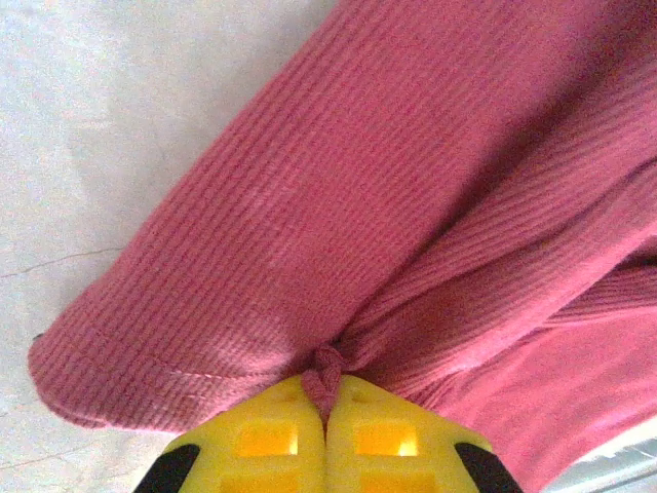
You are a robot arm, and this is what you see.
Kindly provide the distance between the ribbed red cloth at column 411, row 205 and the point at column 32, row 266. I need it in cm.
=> Close to 7.5 centimetres.
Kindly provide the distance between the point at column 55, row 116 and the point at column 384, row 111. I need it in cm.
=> Close to 5.6 centimetres.
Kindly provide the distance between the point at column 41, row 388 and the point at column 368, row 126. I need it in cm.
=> Close to 8.2 centimetres.
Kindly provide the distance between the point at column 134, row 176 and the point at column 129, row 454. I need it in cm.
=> Close to 7.8 centimetres.
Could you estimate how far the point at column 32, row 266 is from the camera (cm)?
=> Looks like 7.5 centimetres.
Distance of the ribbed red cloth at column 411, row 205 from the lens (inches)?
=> Roughly 3.4 inches.
